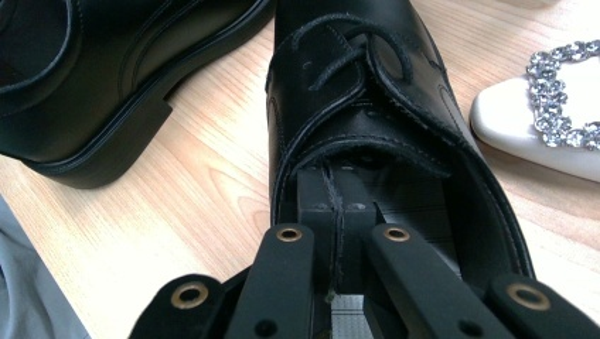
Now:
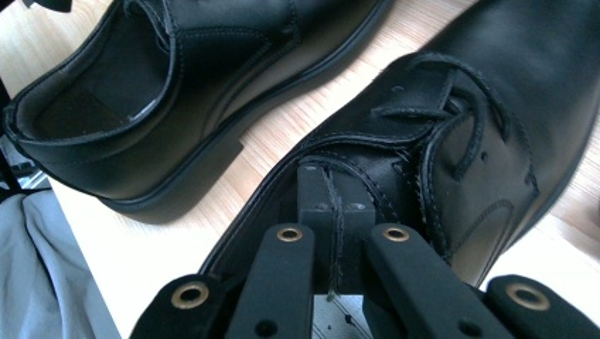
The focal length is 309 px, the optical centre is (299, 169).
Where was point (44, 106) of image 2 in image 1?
out of view
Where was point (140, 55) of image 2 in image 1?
[54, 24]
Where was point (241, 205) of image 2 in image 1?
[173, 161]
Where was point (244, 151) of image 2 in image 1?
[173, 113]
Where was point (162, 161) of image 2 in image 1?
[82, 119]
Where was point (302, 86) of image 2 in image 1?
[220, 46]
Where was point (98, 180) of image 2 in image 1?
[16, 139]
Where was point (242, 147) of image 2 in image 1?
[171, 109]
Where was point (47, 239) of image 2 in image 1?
out of view
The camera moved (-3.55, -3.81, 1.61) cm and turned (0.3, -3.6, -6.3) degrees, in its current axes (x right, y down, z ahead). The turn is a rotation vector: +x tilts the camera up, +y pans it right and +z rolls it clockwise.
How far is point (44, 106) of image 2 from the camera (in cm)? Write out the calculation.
In image 1: out of view, so can't triangulate
Depth ≈ 16.3 cm
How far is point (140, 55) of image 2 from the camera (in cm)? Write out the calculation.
In image 1: (54, 24)
Lens distortion: small
Without the rotation = (54, 24) rotated by (-0.3, 3.6, 6.3) degrees = (101, 9)
Parallax in y = 9 - 55 = -46 px
Pixels from centre = 9 - 169 = -160 px
Depth = (focal length × move down - pixels from centre × move ahead) / parallax = (309 × (-3.81) - (-160) × 1.61) / (-46) = (-1177.29 - (-257.6)) / (-46) = -919.69 / (-46) = 20.0 cm
